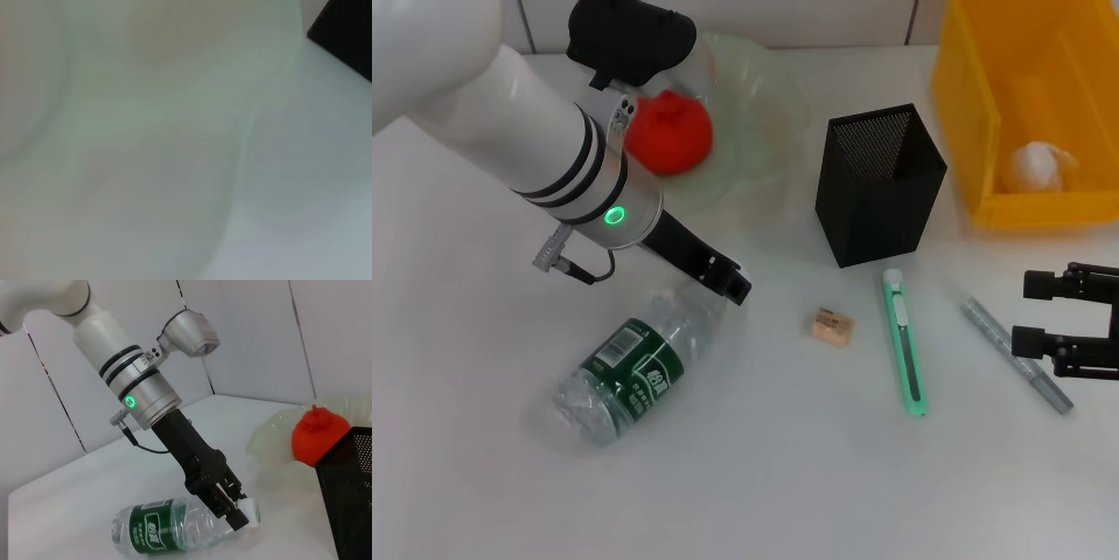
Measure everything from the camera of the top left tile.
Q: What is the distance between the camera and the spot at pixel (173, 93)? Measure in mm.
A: ~237 mm
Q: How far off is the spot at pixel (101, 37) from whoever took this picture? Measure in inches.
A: ~9.4 in
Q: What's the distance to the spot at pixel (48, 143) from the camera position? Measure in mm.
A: ~225 mm
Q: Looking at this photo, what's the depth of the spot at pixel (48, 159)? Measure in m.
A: ~0.223 m
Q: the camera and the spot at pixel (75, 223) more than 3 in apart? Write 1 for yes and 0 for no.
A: 1
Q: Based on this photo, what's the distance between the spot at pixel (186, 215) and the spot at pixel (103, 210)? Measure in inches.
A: ~1.0 in
